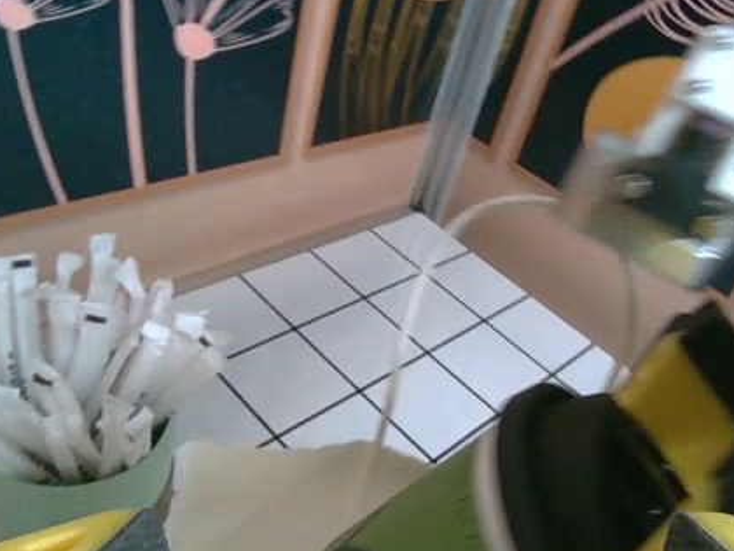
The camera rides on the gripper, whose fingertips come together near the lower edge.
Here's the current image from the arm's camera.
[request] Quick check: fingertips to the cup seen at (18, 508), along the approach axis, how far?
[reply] 20.1 cm.
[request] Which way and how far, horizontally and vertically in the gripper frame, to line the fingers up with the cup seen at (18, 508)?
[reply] Left: 20.5 cm, down: 18.8 cm.
